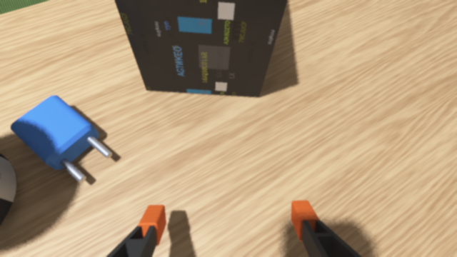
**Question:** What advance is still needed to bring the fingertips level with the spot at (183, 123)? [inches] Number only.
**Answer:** 2.4

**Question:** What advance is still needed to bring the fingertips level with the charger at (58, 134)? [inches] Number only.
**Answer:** 1.2

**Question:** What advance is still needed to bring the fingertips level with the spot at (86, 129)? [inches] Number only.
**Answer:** 1.4

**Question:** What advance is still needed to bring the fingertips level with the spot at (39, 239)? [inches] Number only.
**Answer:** 0.3

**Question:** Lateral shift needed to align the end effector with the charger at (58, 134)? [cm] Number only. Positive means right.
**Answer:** -9.8

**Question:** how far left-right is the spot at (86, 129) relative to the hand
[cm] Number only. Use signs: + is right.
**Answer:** -8.4

